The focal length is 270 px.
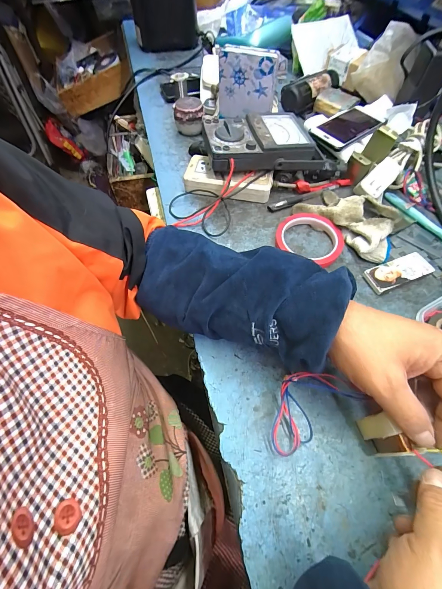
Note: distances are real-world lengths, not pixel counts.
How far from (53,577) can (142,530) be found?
13.9 centimetres

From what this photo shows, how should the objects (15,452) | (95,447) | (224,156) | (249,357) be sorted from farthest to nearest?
(224,156) > (249,357) > (95,447) > (15,452)

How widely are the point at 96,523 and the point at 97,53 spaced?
1611mm

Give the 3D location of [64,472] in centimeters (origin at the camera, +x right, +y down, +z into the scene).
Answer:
(-9.8, 11.1, 16.9)

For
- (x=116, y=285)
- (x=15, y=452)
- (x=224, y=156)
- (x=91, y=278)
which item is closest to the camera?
(x=15, y=452)

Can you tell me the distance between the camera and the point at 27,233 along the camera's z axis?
0.615 ft

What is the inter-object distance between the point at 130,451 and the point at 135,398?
5.2 centimetres

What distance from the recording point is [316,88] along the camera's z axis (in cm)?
60.4

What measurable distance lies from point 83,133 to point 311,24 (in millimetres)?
1556

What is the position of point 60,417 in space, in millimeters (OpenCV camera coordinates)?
(-108, 83, 182)

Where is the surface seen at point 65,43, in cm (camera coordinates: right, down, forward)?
(-85.3, -137.7, 148.1)

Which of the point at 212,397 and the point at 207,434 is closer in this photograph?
the point at 212,397

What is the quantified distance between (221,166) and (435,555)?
46.3 cm

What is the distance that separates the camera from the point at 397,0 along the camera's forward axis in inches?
24.55

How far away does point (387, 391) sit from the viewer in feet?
0.664

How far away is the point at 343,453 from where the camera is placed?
273 mm

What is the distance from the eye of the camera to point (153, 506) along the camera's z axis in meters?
0.265

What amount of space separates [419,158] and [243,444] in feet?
1.723

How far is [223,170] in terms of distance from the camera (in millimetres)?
435

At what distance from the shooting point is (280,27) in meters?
0.665

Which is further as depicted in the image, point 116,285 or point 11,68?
point 11,68

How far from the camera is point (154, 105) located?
66.3cm

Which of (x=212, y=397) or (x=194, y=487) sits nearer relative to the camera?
(x=212, y=397)
